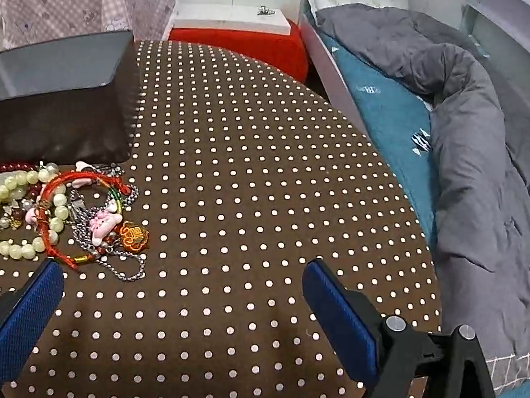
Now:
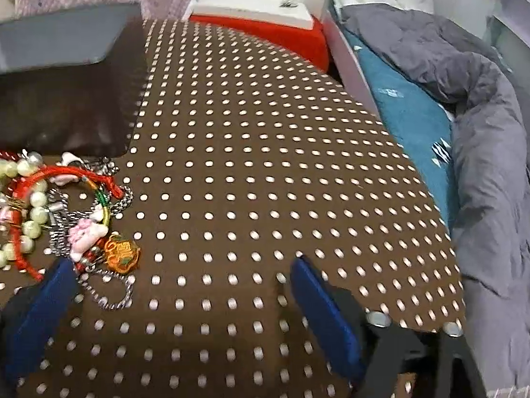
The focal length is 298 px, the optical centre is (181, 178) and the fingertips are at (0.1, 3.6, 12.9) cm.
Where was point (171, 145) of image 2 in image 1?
[166, 150]
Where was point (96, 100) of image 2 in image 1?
[103, 117]
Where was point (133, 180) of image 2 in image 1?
[137, 179]
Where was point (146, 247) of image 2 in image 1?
[153, 230]
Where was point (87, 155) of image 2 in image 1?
[97, 162]
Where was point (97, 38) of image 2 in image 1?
[99, 64]
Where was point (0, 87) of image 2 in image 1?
[12, 109]
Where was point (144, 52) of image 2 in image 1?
[136, 71]
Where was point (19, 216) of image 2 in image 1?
[45, 214]
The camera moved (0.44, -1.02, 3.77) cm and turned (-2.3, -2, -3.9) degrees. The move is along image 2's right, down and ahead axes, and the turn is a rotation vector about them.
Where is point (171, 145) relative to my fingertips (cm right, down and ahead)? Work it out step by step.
In image 1: (166, 150)
Lens distortion: small
Without the rotation = (166, 150) rotated by (2.3, 2, 3.9) degrees = (179, 137)
Disparity in x = 179 - 171 = 8 px, too small to triangulate
Depth by eye ≈ 18.8 cm
Right of the camera = (x - centre x) * depth / focal length = (171 - 181) * 18.8 / 298 = -0.6 cm
Down from the camera = (y - centre y) * depth / focal length = (145 - 178) * 18.8 / 298 = -2.1 cm
Offset = (right, down, depth) - fingertips = (-0.6, -2.1, 18.8) - (0.1, 3.6, 12.9) = (-0.7, -5.7, 5.9) cm
Between the fingers? no
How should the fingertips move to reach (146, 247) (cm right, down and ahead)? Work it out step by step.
In image 1: (153, 230)
Lens distortion: small
Without the rotation = (153, 230) rotated by (2.3, 2, 3.9) degrees = (161, 216)
Disparity in y = 216 - 247 = -31 px
Pixels from centre = 216 - 178 = 38 px
Depth = (focal length * move down - pixels from centre * move ahead) / disparity = (298 * (-1.02) - 38 * 3.77) / (-31) = (-303.96 - 143.26) / (-31) = -447.22 / (-31) = 14.4 cm
Right of the camera = (x - centre x) * depth / focal length = (146 - 181) * 14.4 / 298 = -1.7 cm
Down from the camera = (y - centre y) * depth / focal length = (247 - 178) * 14.4 / 298 = 3.3 cm
Offset = (right, down, depth) - fingertips = (-1.7, 3.3, 14.4) - (0.1, 3.6, 12.9) = (-1.8, -0.3, 1.5) cm
Between the fingers? maybe
